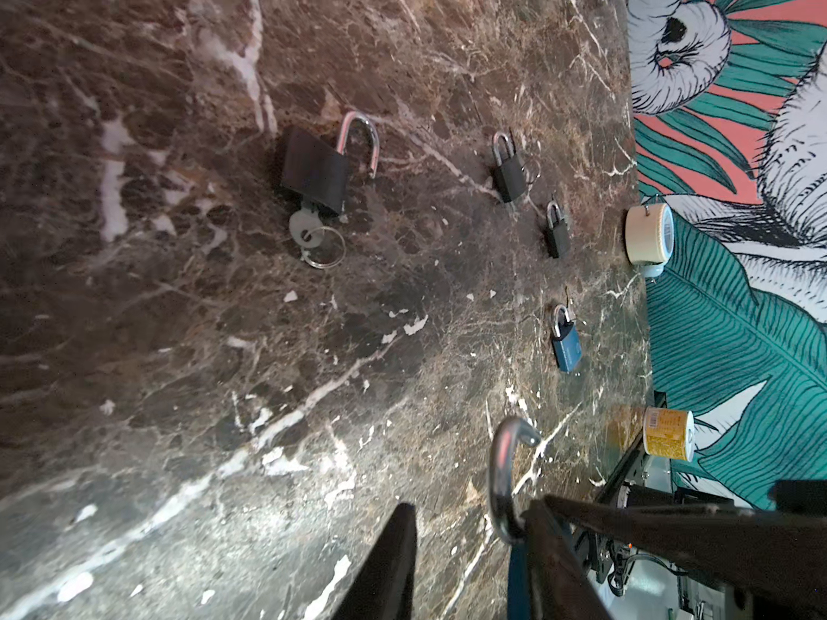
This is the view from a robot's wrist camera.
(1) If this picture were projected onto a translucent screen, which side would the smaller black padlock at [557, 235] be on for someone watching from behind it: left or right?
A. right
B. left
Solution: B
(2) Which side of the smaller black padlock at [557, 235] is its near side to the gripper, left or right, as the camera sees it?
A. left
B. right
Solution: A
